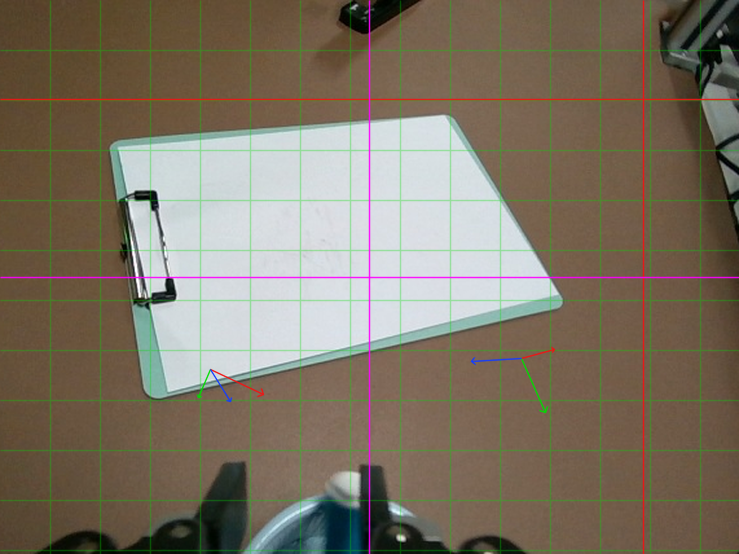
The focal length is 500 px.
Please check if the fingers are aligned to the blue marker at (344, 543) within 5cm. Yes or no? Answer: Yes.
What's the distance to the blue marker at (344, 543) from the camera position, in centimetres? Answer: 17.8
